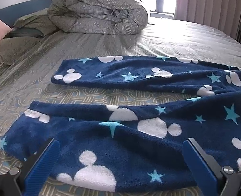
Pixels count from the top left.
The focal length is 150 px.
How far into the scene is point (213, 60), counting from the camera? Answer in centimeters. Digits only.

57.6

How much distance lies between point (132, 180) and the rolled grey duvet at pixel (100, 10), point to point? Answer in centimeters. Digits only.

87.6

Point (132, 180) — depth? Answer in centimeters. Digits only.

18.7

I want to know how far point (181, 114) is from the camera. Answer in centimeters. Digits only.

28.3

